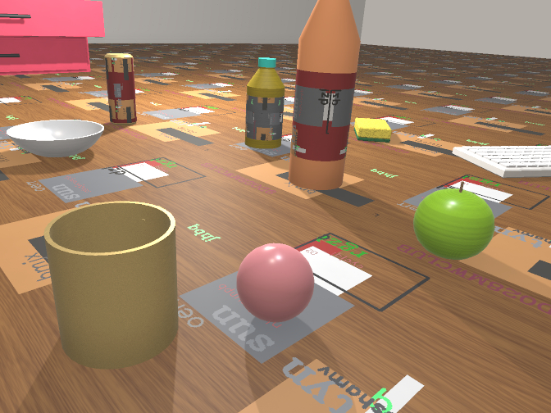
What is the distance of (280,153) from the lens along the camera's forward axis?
739mm

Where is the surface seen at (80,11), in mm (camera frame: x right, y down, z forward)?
(-629, -630, 1381)

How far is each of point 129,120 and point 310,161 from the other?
459mm

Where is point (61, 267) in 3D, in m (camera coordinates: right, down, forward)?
(-0.123, 0.035, 0.245)

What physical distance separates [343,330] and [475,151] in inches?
21.91

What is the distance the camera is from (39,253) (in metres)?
0.389

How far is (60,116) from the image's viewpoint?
0.907 meters

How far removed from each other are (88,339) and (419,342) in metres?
0.222

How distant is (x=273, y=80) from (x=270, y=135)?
0.091 m

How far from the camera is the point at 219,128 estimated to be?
88.8 cm

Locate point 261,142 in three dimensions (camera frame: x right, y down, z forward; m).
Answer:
(-0.026, -0.111, 0.757)

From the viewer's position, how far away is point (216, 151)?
28.80 inches

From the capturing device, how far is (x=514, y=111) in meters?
1.280

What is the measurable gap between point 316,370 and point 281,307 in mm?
45

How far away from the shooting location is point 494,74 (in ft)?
7.634

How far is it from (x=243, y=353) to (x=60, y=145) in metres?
0.474

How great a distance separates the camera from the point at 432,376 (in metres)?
0.284

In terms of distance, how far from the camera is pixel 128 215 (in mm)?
310
